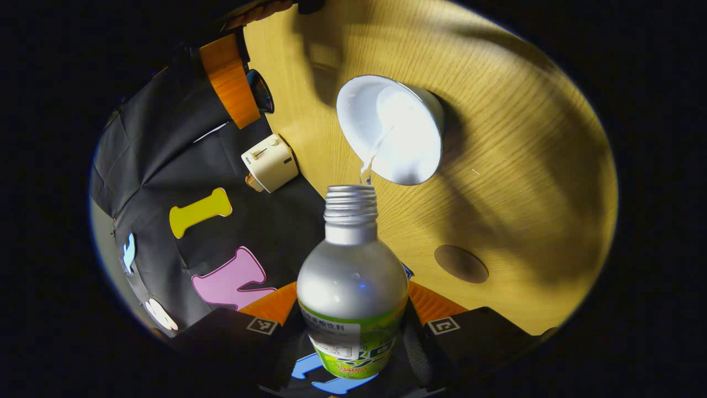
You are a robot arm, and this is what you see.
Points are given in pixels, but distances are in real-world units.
Point (279, 312) and point (261, 135) sit about 0.671 m from each other.
The camera is separated from point (272, 314) by 0.072 m.
Of point (390, 73) and point (279, 312), the one farther from the camera is point (390, 73).
When point (440, 202) and point (261, 135) are compared by distance to the camera, the closer is point (440, 202).
Relative to the camera, point (421, 318) sits at a depth of 0.070 m.
The actual distance between point (440, 202) and point (421, 318) is close to 0.138 m.
From point (456, 184) to point (390, 73) it is 0.120 m.
